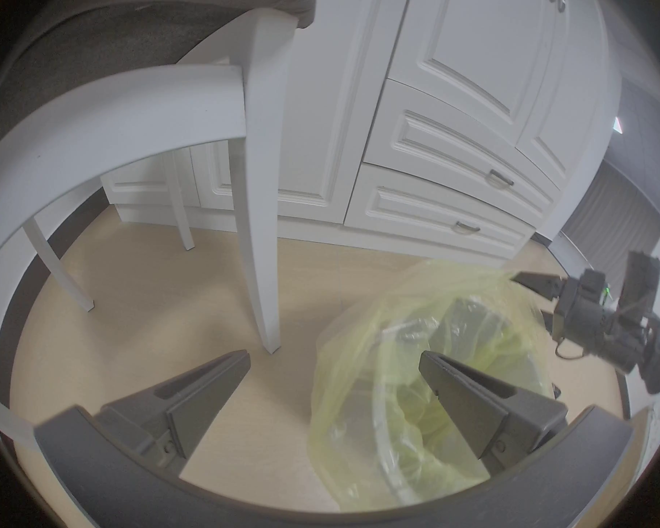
What's the distance from my viewpoint to the spot at (x=437, y=103), in centimetres? Leave out the unit.

27.9

If you measured from the camera, would the spot at (x=246, y=203) or the spot at (x=162, y=277) be closer?

spot at (x=246, y=203)

Depth check: is the spot at (x=494, y=188) in front of the spot at (x=410, y=138) from the camera's point of view?

no

how far away is the spot at (x=470, y=160) from the camera in this shot
I need it in centimetres. Leave out the unit.

36.3

